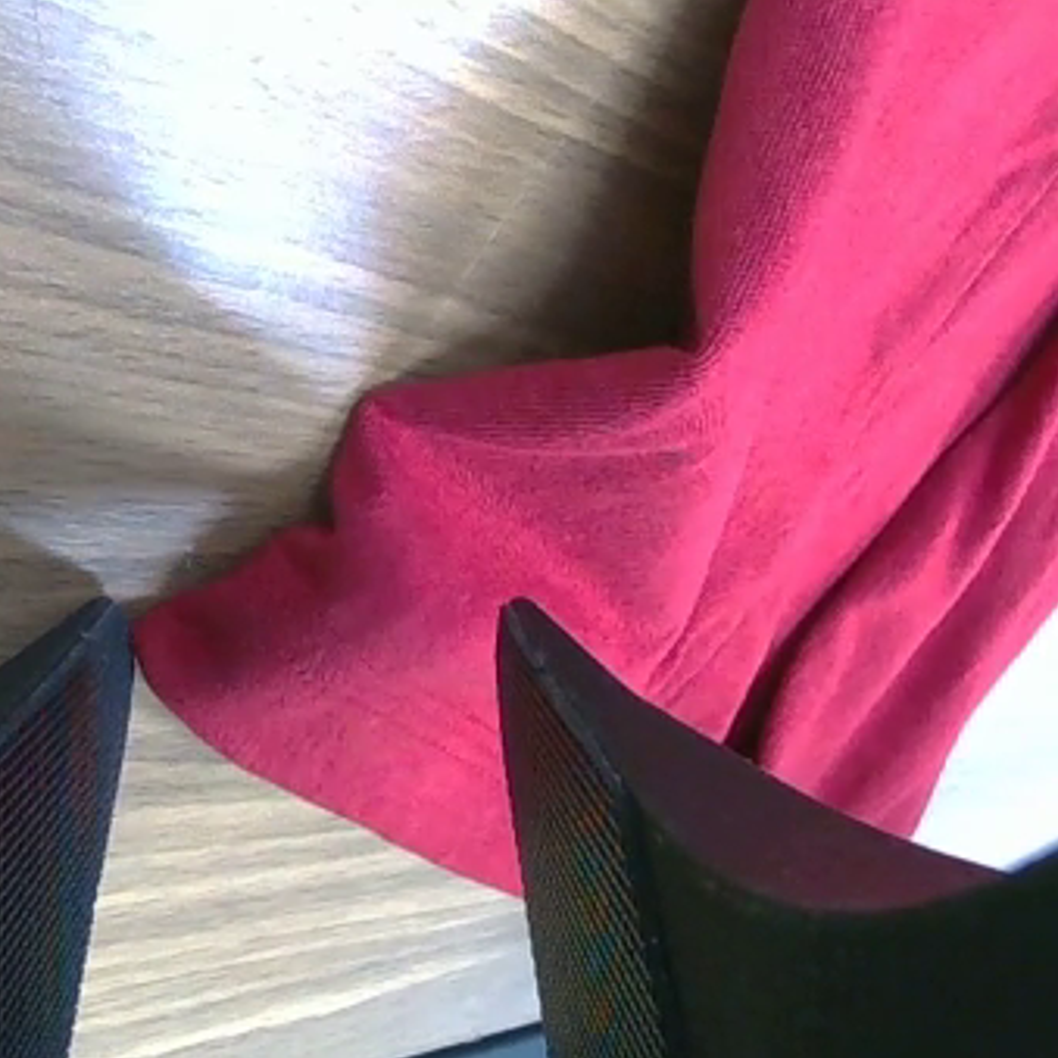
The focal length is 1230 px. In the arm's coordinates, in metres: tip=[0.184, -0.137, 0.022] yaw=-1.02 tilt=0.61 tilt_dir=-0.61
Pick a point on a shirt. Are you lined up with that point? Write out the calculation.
Shirt: at (379, 616)
Spot straight below the gripper: (261, 581)
Gap right in the image: about 0.013 m
Gap up in the image: about -0.008 m
Image right, in the arm's axes = (cos(yaw), sin(yaw)) = (cos(-1.02), sin(-1.02)) = (0.523, -0.852)
Image up, in the arm's axes = (-sin(yaw), cos(yaw)) = (0.852, 0.523)
Move = gap right * image right + gap up * image up = 0.013 * (0.523, -0.852) + (-0.008) * (0.852, 0.523) = (0.000, -0.015) m
Target = tip + move = (0.184, -0.137) + (0.000, -0.015) = (0.184, -0.152) m
Length of the move = sqrt(0.000^2 + (-0.015)^2) = 0.015 m
Lined up (within 0.02 m)? 0.015 < 0.02, so yes
